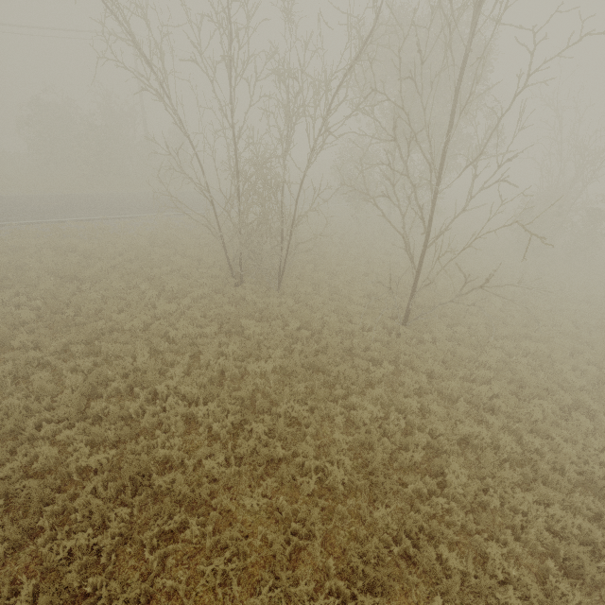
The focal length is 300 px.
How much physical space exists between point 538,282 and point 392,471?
54.1 ft

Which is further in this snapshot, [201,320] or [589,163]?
[589,163]

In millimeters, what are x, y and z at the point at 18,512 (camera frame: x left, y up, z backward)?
(5447, -4033, -5801)

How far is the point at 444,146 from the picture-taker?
30.5 feet

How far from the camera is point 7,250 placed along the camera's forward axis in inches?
592

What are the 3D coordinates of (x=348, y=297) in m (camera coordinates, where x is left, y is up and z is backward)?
(-2.02, 0.23, -13.31)

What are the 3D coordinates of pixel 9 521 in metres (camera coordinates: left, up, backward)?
(5.46, -4.09, -5.65)

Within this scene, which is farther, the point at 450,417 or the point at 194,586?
the point at 450,417

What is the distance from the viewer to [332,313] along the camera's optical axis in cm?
1264

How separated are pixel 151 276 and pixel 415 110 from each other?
58.5 feet

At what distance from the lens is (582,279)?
19.1 metres

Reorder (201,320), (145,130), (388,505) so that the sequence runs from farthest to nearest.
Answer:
(145,130), (201,320), (388,505)

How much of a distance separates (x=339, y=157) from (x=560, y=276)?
56.7 feet

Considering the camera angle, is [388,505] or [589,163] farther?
[589,163]

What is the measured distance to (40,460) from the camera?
257 inches

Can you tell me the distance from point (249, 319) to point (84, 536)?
7.72 meters

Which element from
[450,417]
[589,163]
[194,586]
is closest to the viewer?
[194,586]

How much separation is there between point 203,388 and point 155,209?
18924mm

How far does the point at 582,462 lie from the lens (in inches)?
305

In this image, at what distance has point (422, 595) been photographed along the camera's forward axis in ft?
18.1

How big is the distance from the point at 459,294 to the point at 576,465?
547 cm

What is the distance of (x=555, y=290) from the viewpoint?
55.4 feet
